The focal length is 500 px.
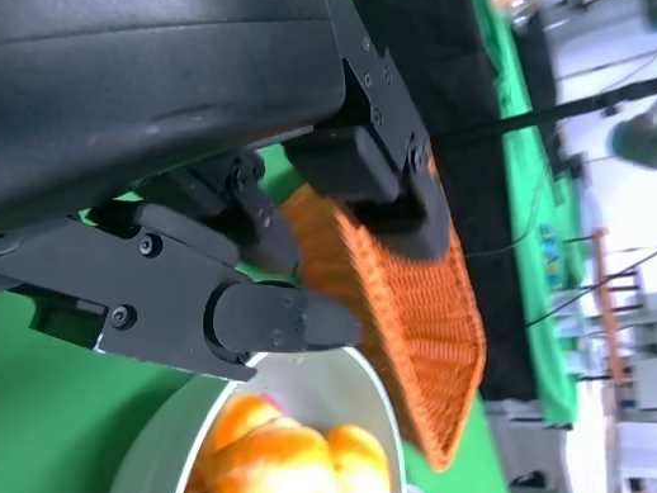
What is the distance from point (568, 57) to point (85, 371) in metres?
1.734

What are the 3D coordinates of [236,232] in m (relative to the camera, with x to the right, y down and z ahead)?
(-0.027, -0.004, 0.149)

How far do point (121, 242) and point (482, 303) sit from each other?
0.968 m

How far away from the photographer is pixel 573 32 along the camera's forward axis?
136.8cm

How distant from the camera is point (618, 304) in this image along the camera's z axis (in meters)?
1.251

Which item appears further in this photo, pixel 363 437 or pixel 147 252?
pixel 363 437

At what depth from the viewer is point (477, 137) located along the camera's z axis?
857mm

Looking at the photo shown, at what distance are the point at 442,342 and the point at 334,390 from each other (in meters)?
0.237

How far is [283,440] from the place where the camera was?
0.783 feet

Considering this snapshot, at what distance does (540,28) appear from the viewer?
117.6 centimetres

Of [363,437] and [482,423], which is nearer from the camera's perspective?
[363,437]

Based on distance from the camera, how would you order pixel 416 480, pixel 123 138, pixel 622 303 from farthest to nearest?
pixel 622 303 → pixel 416 480 → pixel 123 138

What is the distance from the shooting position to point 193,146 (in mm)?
70

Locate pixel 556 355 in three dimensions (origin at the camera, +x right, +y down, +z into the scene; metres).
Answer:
(0.453, 0.217, 0.959)

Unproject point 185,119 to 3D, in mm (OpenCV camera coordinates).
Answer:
(-19, -17, 67)

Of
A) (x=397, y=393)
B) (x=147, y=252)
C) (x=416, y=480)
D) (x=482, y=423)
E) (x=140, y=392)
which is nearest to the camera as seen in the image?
(x=147, y=252)

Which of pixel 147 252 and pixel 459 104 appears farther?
pixel 459 104

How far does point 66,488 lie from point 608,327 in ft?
3.553

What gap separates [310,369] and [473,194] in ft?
2.216

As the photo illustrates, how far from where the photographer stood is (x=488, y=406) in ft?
3.470

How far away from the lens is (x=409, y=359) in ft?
1.776

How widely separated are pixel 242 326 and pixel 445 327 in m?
0.471

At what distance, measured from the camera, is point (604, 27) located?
1.339 m
